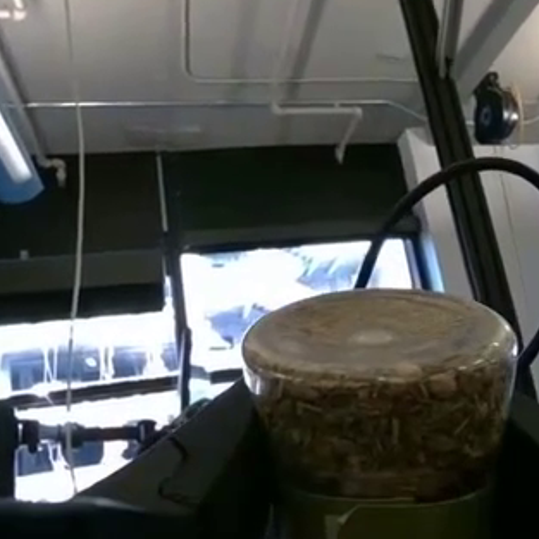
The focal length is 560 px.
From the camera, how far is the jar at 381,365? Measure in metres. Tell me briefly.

The range from the camera to the jar at 381,365 is 0.075 m.

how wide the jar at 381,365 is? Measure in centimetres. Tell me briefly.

The span of the jar at 381,365 from edge to edge is 3.7 cm.

